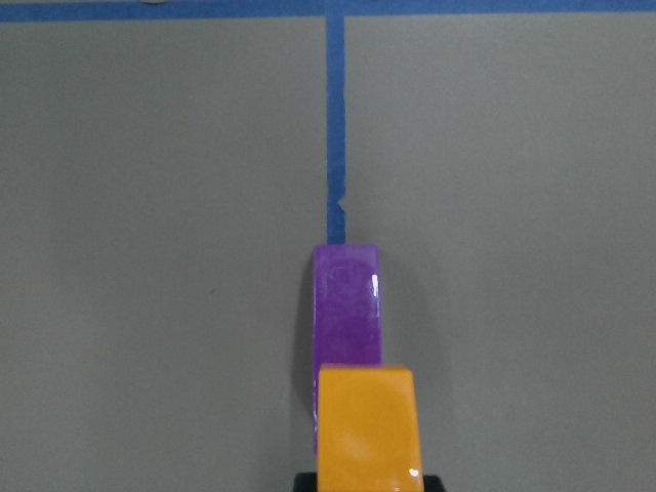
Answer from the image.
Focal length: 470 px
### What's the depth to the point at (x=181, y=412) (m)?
0.245 metres.

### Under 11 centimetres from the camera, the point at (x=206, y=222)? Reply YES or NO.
NO.

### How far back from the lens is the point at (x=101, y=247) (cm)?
24.7 centimetres.

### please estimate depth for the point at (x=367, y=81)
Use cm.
24.8 centimetres.

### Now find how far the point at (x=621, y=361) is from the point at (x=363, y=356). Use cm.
14.0 centimetres.

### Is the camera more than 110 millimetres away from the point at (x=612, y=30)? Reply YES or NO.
YES.

